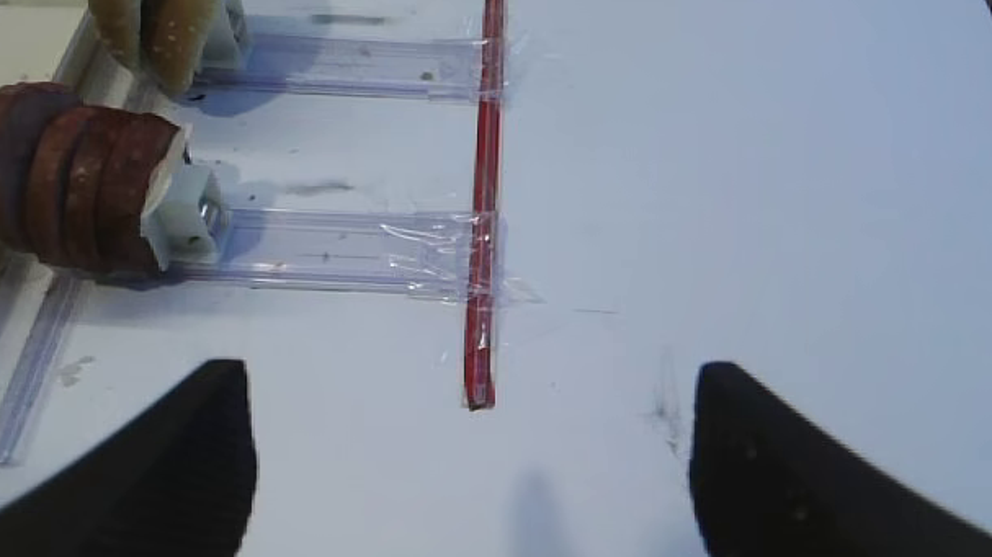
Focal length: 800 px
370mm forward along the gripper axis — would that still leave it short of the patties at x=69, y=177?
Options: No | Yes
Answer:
No
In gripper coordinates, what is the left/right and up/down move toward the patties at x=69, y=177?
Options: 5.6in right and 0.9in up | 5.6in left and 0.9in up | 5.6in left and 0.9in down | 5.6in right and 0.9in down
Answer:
5.6in left and 0.9in down
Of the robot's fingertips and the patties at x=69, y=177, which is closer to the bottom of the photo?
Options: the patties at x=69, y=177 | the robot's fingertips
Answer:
the robot's fingertips
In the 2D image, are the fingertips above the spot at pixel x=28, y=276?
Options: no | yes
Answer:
no
